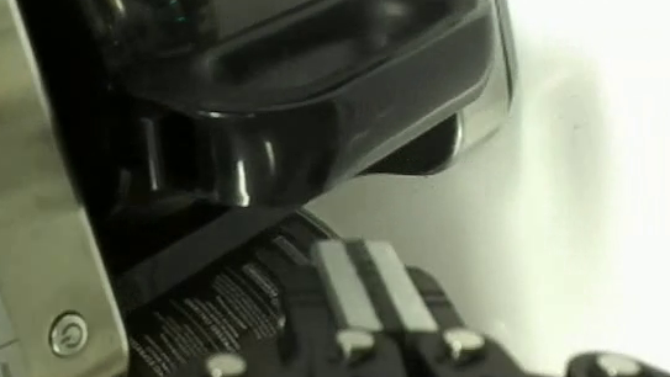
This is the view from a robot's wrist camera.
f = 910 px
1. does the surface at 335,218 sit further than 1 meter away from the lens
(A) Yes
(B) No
B
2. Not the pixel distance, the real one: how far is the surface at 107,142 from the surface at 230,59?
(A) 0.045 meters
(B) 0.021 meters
A
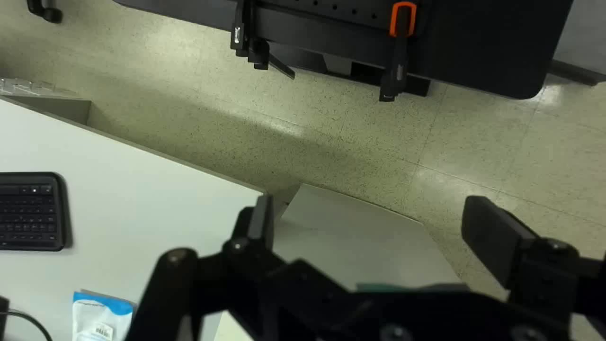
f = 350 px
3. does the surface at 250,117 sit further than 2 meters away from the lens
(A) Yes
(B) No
B
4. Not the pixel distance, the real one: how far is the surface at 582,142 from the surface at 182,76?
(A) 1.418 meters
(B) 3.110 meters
A
